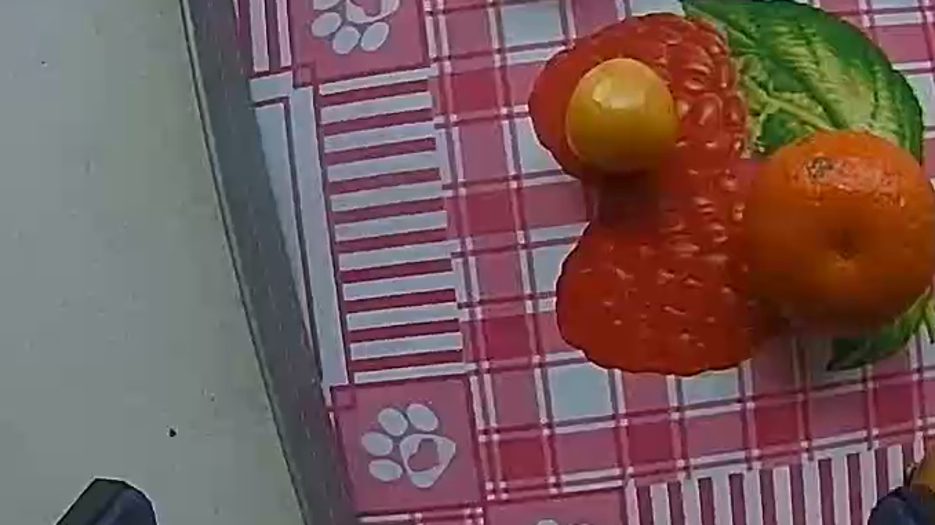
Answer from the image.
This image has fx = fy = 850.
Question: To decrease the gap between the mandarin at x=841, y=229 and the yellow cherry tomato at x=621, y=116 by moving only the mandarin at x=841, y=229, do I sweep it left or right in the image?
Answer: left

Question: If a divider is placed between the mandarin at x=841, y=229 and the yellow cherry tomato at x=621, y=116, on which side of it in the image does the mandarin at x=841, y=229 end up, left or right?
Answer: right

